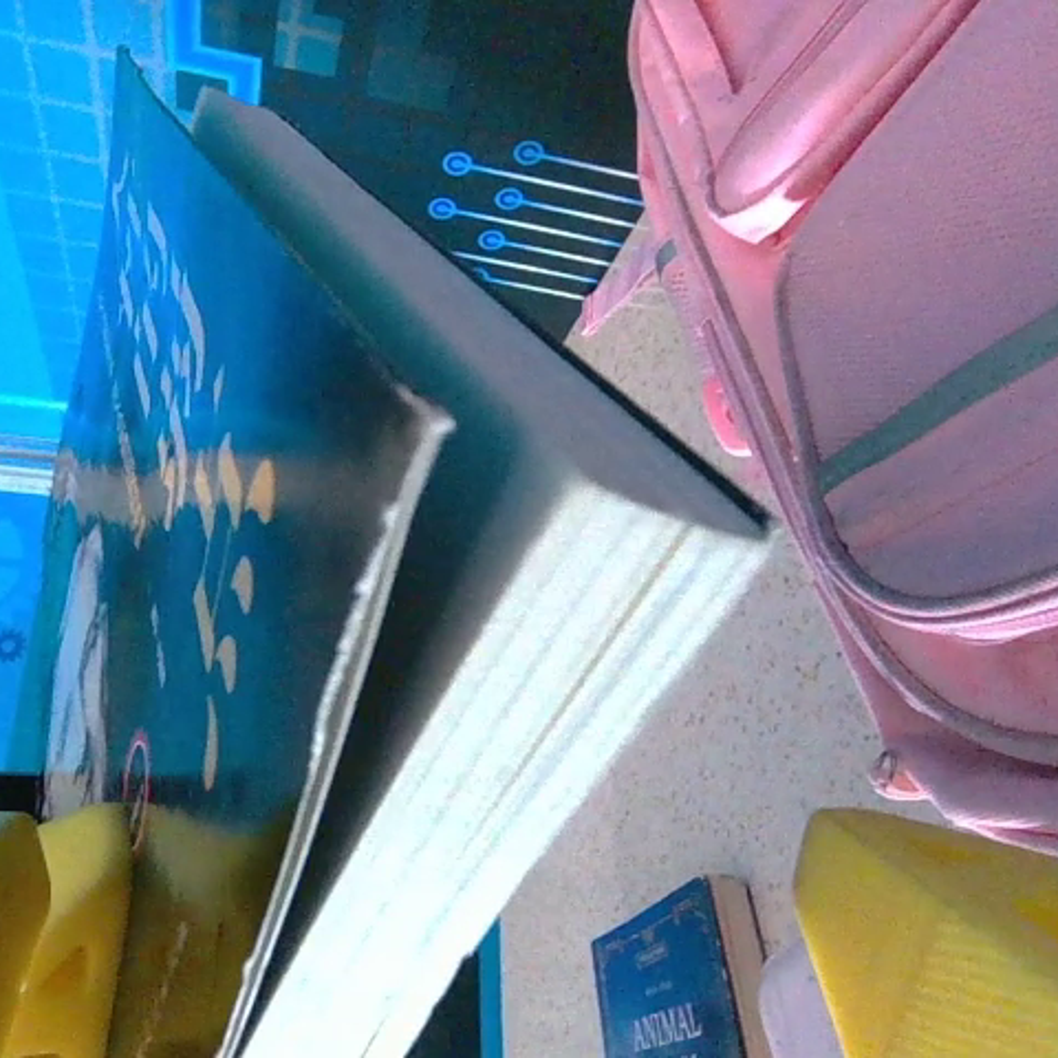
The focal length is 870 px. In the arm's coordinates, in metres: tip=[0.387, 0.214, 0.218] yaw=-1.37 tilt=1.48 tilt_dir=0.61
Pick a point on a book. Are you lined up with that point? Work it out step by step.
Book: pixel (360, 574)
Going straight down, the gripper lands at: (419, 858)
Error right in the image: about 0.046 m (as if seen from straight overhead; perspective puts the point's pixel left of the landing spot)
Error up in the image: about 0.002 m
Image right, in the arm's axes = (cos(yaw), sin(yaw)) = (cos(-1.37), sin(-1.37)) = (0.199, -0.980)
Image up, in the arm's axes = (-sin(yaw), cos(yaw)) = (0.980, 0.199)
Move = error right * image right + error up * image up = 0.046 * (0.199, -0.980) + 0.002 * (0.980, 0.199) = (0.011, -0.045) m
Goal = tip + move = (0.387, 0.214) + (0.011, -0.045) = (0.398, 0.169) m
Length of the move = sqrt(0.011^2 + (-0.045)^2) = 0.046 m
Lined up (within 0.02 m)? 0.046 >= 0.02, so no
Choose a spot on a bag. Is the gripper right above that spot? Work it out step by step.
Bag: pixel (933, 375)
Going straight down, the gripper lands at: (419, 858)
Error right in the image: about -0.006 m (as if seen from straight overhead; perspective puts the point's pixel right of the landing spot)
Error up in the image: about 0.117 m
Image right, in the arm's axes = (cos(yaw), sin(yaw)) = (cos(-1.37), sin(-1.37)) = (0.199, -0.980)
Image up, in the arm's axes = (-sin(yaw), cos(yaw)) = (0.980, 0.199)
Move = error right * image right + error up * image up = -0.006 * (0.199, -0.980) + 0.117 * (0.980, 0.199) = (0.113, 0.029) m
Goal = tip + move = (0.387, 0.214) + (0.113, 0.029) = (0.500, 0.243) m
Length of the move = sqrt(0.113^2 + 0.029^2) = 0.117 m
Lined up (within 0.02 m)? 0.117 >= 0.02, so no
